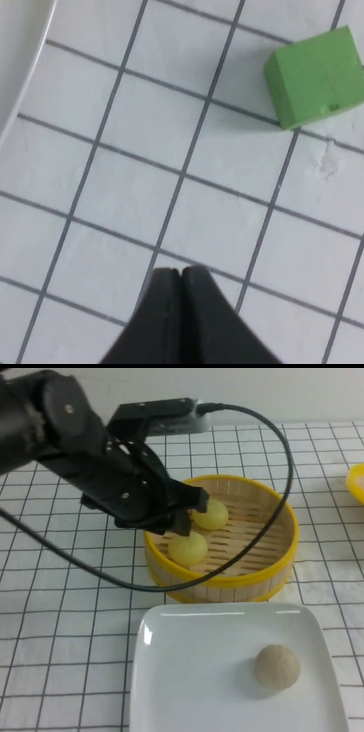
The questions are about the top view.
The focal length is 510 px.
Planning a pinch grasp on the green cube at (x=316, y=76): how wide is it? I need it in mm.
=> 42 millimeters
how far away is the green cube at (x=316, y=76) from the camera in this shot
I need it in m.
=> 0.222 meters
